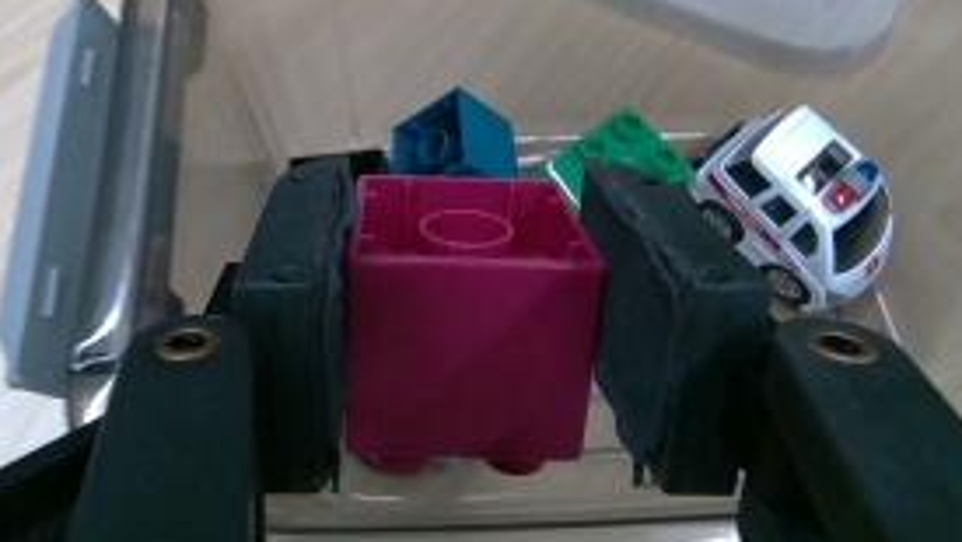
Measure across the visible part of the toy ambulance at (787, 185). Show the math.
Actual size ≈ 6.3 cm
Opposite edges: (738, 131), (875, 281)
Size in pixels = √((875 - 738)² + (281 - 131)²) = 203 px
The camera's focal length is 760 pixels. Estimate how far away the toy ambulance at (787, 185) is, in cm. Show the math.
Depth = focal length × actual size / size in pixels = 760 × 6.3 / 203 = 23.6 cm
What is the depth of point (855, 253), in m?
0.235
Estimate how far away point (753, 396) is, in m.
0.074
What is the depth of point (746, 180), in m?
0.240
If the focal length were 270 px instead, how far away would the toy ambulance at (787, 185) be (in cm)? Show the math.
Depth = focal length × actual size / size in pixels = 270 × 6.3 / 203 = 8.4 cm
